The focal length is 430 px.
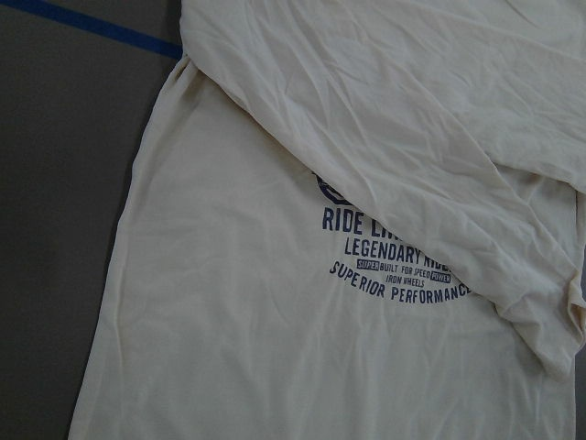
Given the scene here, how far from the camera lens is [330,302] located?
0.995 ft

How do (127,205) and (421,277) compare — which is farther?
(421,277)

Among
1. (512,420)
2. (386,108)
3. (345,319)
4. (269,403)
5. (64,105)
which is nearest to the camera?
(64,105)

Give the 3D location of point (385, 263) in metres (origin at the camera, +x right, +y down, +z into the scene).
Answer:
(0.070, 0.031, 0.323)

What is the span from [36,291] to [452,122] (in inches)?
12.50

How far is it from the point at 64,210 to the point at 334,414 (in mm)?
221

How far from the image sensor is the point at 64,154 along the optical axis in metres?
0.252

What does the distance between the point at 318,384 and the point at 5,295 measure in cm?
20.0

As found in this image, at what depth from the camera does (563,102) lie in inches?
15.93

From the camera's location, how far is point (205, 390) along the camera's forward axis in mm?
269

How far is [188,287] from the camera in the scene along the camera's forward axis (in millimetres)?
270

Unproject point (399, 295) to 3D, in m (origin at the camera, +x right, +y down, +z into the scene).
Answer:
(0.081, 0.056, 0.324)

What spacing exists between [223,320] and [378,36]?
247 millimetres

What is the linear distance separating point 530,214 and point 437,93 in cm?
13.6

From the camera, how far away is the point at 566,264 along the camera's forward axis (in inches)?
15.30

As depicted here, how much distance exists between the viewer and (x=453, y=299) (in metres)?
0.345

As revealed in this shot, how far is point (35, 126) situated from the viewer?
0.248 m

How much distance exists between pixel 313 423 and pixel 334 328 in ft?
0.213

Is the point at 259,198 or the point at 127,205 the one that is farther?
the point at 259,198

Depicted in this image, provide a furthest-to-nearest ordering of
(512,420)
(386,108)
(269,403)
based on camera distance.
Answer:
(512,420)
(386,108)
(269,403)

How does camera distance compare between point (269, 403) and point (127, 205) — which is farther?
point (269, 403)

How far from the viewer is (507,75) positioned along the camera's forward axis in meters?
0.384

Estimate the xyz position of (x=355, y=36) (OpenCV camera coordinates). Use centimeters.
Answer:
(4.8, -14.4, 33.0)
